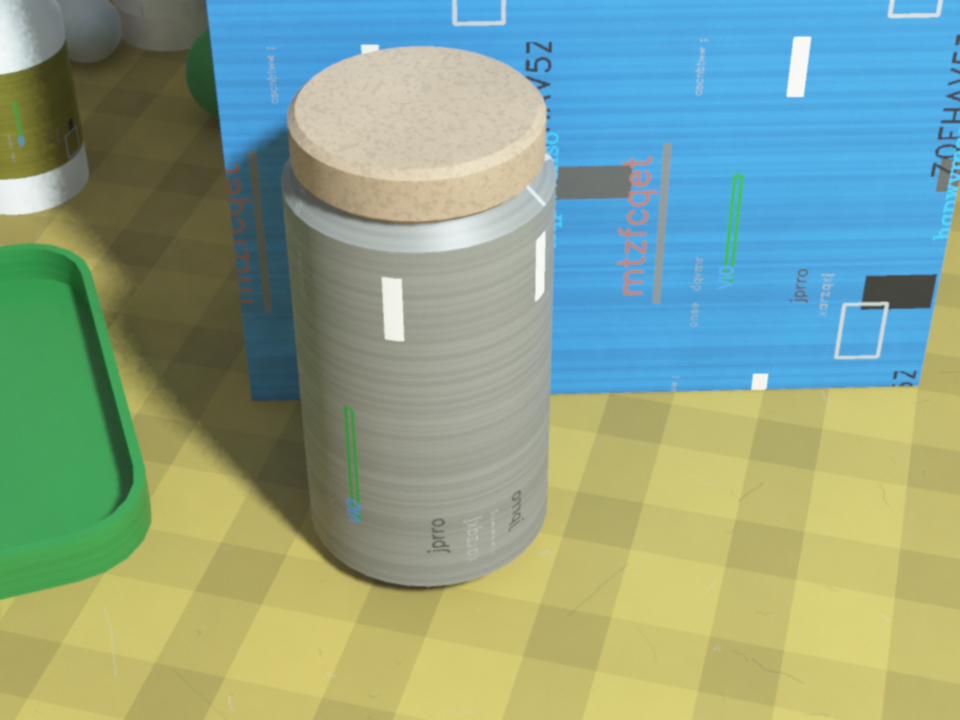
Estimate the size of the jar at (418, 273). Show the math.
Real size ≈ 14.6 cm
Edge pixels: (418, 46), (418, 585)
Size in the image = 585 − 46 = 539 px
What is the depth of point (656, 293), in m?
0.52
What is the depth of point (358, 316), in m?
0.42
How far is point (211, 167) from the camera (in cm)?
65.5
